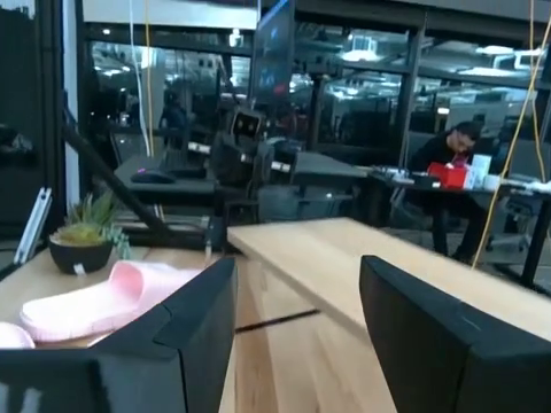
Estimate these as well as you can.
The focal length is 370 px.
* **the spot at (142, 302) range from camera:** 0.5 m
* **the spot at (550, 55) range from camera:** 3.8 m
* **the spot at (529, 16) camera distance:** 3.7 m
* **deeper of the spot at (206, 92) and the spot at (442, 330):** the spot at (206, 92)
* **the spot at (515, 217) observed depth:** 3.7 m
* **sensor-to-spot at (493, 104) distance:** 4.0 m
* **3D distance between the spot at (142, 302) and the spot at (515, 217):** 4.1 m
